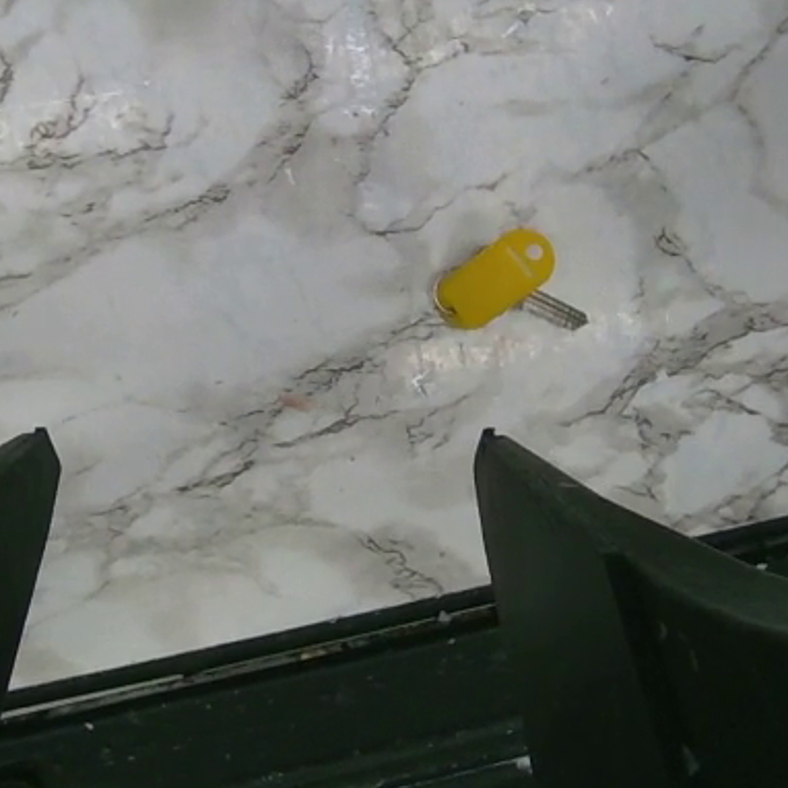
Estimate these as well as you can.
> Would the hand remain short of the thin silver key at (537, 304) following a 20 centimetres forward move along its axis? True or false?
False
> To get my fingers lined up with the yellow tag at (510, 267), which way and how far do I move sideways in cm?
right by 8.0
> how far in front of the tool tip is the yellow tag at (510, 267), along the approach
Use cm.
12.2
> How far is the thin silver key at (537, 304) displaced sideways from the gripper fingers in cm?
right by 9.7
